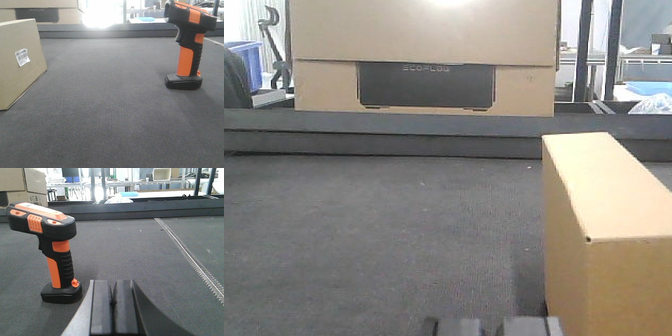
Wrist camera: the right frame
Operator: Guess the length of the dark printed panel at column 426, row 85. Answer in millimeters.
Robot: Somewhere around 240 millimeters.
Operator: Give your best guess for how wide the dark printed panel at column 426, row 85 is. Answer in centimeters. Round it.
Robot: About 7 centimeters, judging by the image.
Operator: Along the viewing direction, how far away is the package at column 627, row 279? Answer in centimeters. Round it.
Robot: Around 22 centimeters.
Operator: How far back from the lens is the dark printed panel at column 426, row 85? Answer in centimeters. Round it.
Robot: Depth: 94 centimeters.
